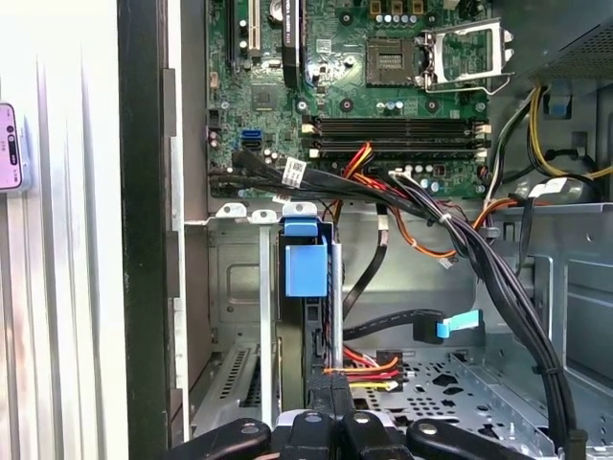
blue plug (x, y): (450, 329)
